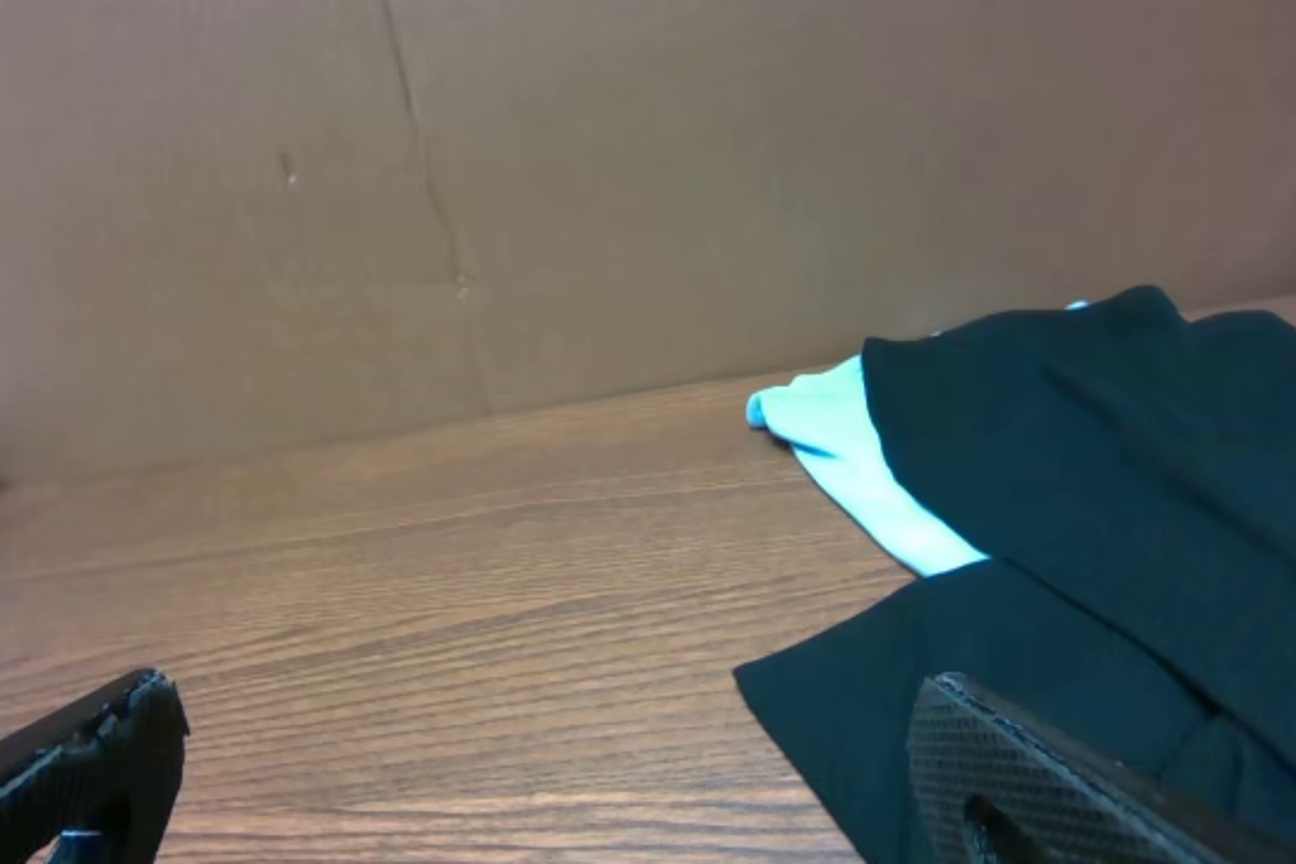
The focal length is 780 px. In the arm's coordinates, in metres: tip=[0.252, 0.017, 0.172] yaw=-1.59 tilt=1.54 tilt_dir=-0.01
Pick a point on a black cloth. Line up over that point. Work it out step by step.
Black cloth: at (1098, 430)
Going straight down, the gripper lands: below the picture
Error right in the picture ≈ 0.255 m
Error up in the picture ≈ 0.290 m
Picture right, in the arm's axes = (cos(yaw), sin(yaw)) = (cos(-1.59), sin(-1.59)) = (-0.019, -1.000)
Picture up, in the arm's axes = (-sin(yaw), cos(yaw)) = (1.000, -0.019)
Move = error right × picture right + error up × picture up = 0.255 × (-0.019, -1.000) + 0.290 × (1.000, -0.019) = (0.285, -0.261) m
Goal = tip + move = (0.252, 0.017) + (0.285, -0.261) = (0.537, -0.244) m
Length of the move = √(0.285² + (-0.261)²) = 0.386 m
Lined up already (within 0.02 m)? 0.386 ≥ 0.02, so no
